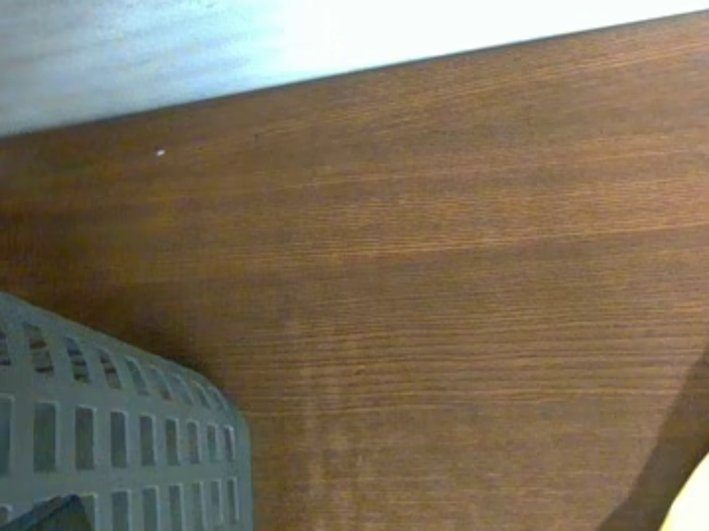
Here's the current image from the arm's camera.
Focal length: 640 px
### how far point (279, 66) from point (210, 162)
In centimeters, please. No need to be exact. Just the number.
9

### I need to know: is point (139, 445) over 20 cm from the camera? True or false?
True.

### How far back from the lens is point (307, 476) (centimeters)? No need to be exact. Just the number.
43

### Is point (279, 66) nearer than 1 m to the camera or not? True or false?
True.

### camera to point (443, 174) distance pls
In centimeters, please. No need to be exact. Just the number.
46

